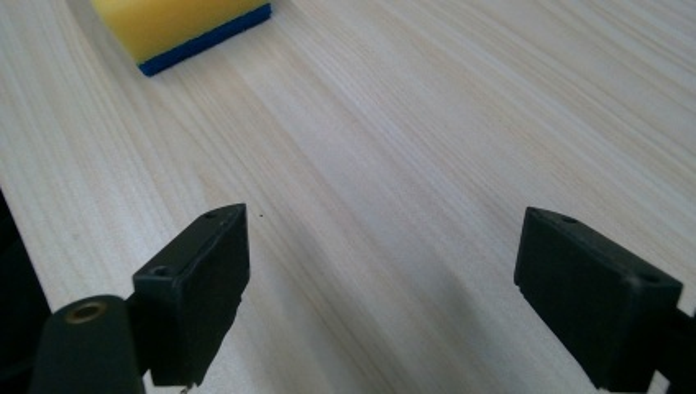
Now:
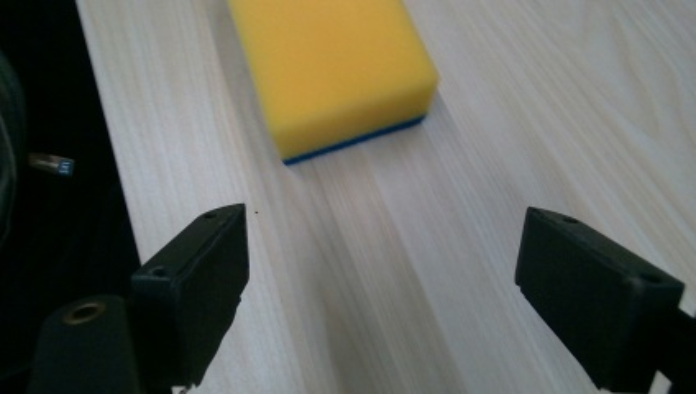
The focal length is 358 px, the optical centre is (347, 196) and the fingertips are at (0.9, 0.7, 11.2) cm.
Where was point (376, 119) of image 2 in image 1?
[217, 5]
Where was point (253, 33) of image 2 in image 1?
out of view
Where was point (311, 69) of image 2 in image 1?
out of view
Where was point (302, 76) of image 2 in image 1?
out of view
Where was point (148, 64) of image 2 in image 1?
out of view
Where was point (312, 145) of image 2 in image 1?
[162, 42]
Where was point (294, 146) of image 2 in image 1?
[142, 45]
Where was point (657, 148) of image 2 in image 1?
out of view
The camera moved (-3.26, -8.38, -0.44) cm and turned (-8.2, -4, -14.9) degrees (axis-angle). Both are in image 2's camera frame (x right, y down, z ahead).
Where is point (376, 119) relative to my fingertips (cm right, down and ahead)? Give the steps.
Match in image 1: (217, 5)
Lens distortion: small
Without the rotation = (217, 5) rotated by (8.2, 4, 14.9) degrees = (297, -89)
Shift in y = -89 - 119 = -208 px
Pixels from centre = -89 - 196 = -285 px
Depth = (focal length * move down - pixels from centre * move ahead) / shift = (358 * (-8.38) - (-285) * (-0.44)) / (-208) = (-3000.04 - 125.4) / (-208) = -3125.44 / (-208) = 15.0 cm
Right of the camera = (x - centre x) * depth / focal length = (376 - 347) * 15.0 / 358 = 1.2 cm
Down from the camera = (y - centre y) * depth / focal length = (119 - 196) * 15.0 / 358 = -3.2 cm
From the fingertips = (right, down, depth) - fingertips = (1.2, -3.2, 15.0) - (0.9, 0.7, 11.2) = (0.3, -3.9, 3.8) cm
Is that point where the fingertips would close? no
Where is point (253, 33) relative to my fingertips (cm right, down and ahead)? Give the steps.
Match in image 1: out of view, so can't triangulate
Depth by eye: about 14.2 cm
Right of the camera = (x - centre x) * depth / focal length = (253 - 347) * 14.2 / 358 = -3.7 cm
Down from the camera = (y - centre y) * depth / focal length = (33 - 196) * 14.2 / 358 = -6.5 cm
From the fingertips = (right, down, depth) - fingertips = (-3.7, -6.5, 14.2) - (0.9, 0.7, 11.2) = (-4.6, -7.2, 3.0) cm
Is that point where the fingertips would close? no
